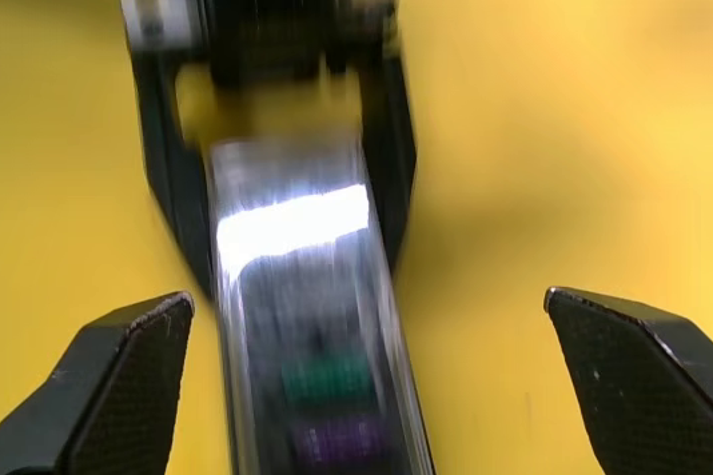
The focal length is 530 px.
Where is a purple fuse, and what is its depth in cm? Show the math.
Location: (346, 440)
Endpoints: (296, 448), (384, 435)
Size in the image = √((384 - 296)² + (448 - 435)²) = 89 px
True size ≈ 1.9 cm
Distance from the camera = focal length · true size / size in the image = 530 · 1.9 / 89 = 11.3 cm
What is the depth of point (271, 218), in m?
0.14
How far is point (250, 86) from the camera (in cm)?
17.9
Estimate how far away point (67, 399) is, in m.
0.06
